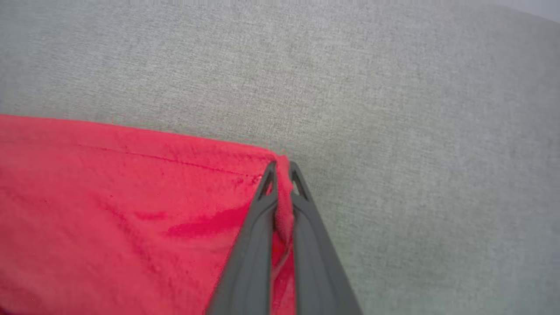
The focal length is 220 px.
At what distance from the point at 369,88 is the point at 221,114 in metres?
0.116

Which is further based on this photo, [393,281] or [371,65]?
[371,65]

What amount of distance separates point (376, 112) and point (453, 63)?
0.273ft

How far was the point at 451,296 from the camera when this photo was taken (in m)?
0.136

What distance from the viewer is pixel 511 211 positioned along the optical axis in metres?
0.145

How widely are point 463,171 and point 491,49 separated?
0.118m

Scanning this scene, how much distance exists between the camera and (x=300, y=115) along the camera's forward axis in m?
0.160

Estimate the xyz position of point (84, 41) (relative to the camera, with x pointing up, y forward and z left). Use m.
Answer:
(0.099, 0.179, 0.171)

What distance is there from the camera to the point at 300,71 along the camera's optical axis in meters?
0.169

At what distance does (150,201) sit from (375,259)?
157 mm

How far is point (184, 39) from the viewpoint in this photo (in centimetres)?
17.7

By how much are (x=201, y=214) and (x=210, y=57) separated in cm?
12.3

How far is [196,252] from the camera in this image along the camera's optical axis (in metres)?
0.139

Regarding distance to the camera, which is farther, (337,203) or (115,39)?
(115,39)

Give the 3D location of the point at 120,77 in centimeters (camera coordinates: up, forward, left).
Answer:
(6.3, 17.0, 12.9)

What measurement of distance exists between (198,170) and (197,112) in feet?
0.150

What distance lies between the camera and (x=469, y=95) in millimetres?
164

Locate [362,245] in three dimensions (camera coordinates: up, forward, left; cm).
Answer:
(-6.1, 14.2, -5.6)

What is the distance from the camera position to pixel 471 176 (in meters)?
0.150

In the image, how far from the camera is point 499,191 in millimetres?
148

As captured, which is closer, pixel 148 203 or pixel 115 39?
pixel 148 203
